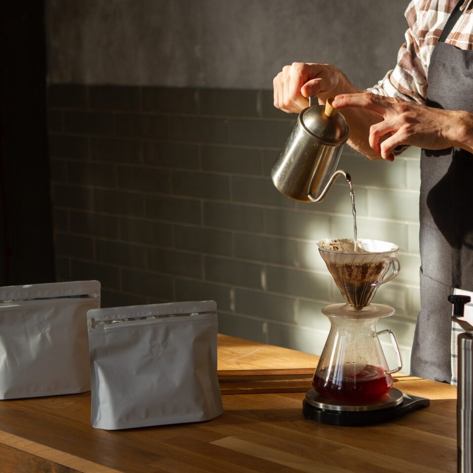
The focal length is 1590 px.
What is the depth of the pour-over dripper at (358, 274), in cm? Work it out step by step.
Edges: (317, 249), (398, 249)
Actual size ~ 11.8 cm
Size in pixels = 398 - 317 = 81 px
Depth = focal length * actual size / size in pixels = 1590 * 11.8 / 81 = 231.6 cm
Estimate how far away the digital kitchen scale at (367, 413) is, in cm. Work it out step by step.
Edges: (302, 407), (429, 405)
Actual size ~ 18.5 cm
Size in pixels = sqrt((429 - 302)**2 + (407 - 405)**2) = 127 px
Depth = focal length * actual size / size in pixels = 1590 * 18.5 / 127 = 231.6 cm
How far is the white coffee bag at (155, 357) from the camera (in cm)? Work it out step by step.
Edges: (90, 364), (217, 364)
Actual size ~ 18.2 cm
Size in pixels = 217 - 90 = 127 px
Depth = focal length * actual size / size in pixels = 1590 * 18.2 / 127 = 227.9 cm
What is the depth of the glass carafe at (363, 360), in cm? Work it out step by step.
Edges: (371, 303), (371, 403)
Actual size ~ 14.6 cm
Size in pixels = 403 - 303 = 100 px
Depth = focal length * actual size / size in pixels = 1590 * 14.6 / 100 = 232.1 cm
